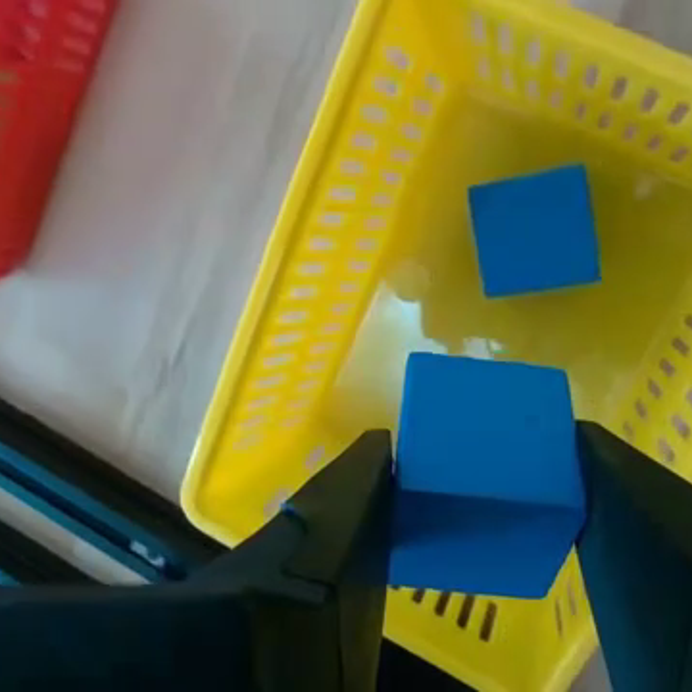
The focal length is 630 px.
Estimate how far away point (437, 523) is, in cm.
9.3
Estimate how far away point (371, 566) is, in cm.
8.0
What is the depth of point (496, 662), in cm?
16.5
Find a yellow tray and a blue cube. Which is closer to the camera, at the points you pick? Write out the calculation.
Yellow tray: pixel (283, 385), depth: about 18.3 cm
Blue cube: pixel (487, 471), depth: about 9.2 cm
Depths: 9.2 < 18.3
Closer to the camera: blue cube
